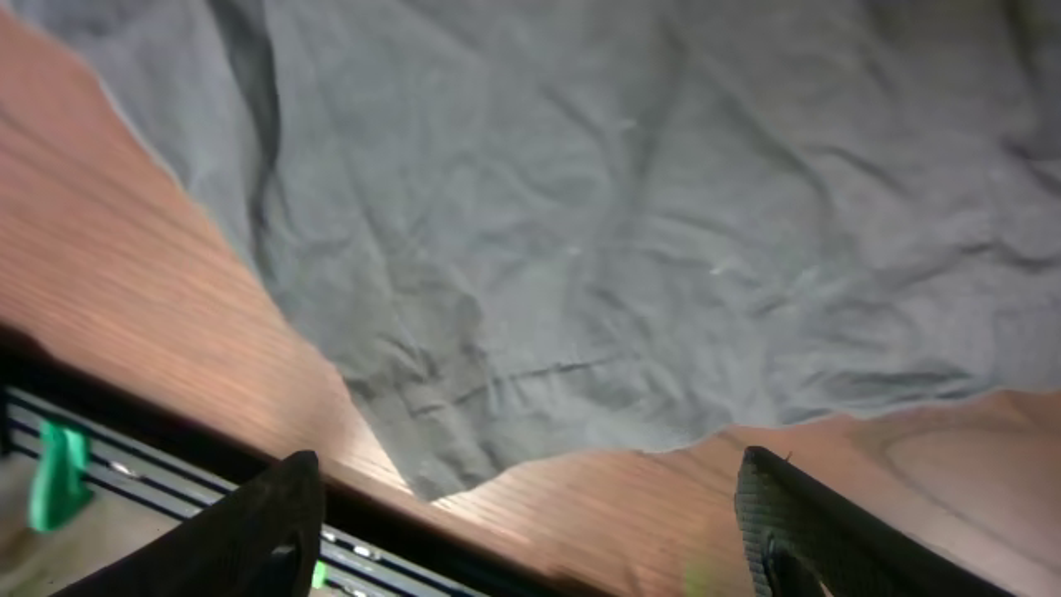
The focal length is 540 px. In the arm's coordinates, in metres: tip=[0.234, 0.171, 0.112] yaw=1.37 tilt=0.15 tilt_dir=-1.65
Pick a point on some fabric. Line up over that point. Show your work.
Fabric: pixel (624, 223)
Where the gripper would land: (576, 249)
Gap right in the image ~ 0.016 m
Gap up in the image ~ 0.011 m
Image right, in the arm's axes = (cos(yaw), sin(yaw)) = (cos(1.37), sin(1.37)) = (0.199, 0.980)
Image up, in the arm's axes = (-sin(yaw), cos(yaw)) = (-0.980, 0.199)
Move = gap right * image right + gap up * image up = 0.016 * (0.199, 0.980) + 0.011 * (-0.980, 0.199) = (-0.008, 0.018) m
Target = tip + move = (0.234, 0.171) + (-0.008, 0.018) = (0.226, 0.189) m
Distance to move = sqrt((-0.008)**2 + 0.018**2) = 0.01970 m
Lined up to begin with (within 0.02 m)? 0.01970 < 0.02, so yes
